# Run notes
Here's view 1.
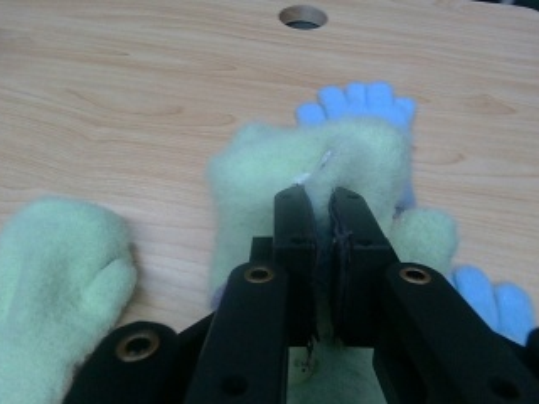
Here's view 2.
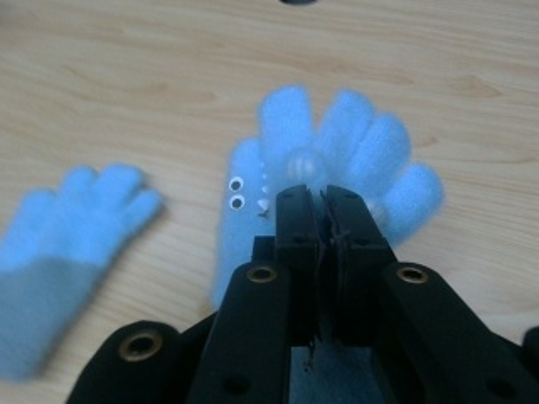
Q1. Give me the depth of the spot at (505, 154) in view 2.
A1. Approx. 24.5 centimetres.

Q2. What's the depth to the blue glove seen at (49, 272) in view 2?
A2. Approx. 19.6 centimetres.

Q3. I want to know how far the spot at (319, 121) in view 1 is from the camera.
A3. Approx. 26.4 centimetres.

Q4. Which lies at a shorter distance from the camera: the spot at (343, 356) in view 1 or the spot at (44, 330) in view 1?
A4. The spot at (343, 356) in view 1.

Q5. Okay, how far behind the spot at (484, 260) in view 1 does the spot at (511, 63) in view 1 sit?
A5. Approx. 11.8 centimetres.

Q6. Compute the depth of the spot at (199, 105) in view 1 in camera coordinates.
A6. Approx. 28.6 centimetres.

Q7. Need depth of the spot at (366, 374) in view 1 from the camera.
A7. Approx. 8.7 centimetres.

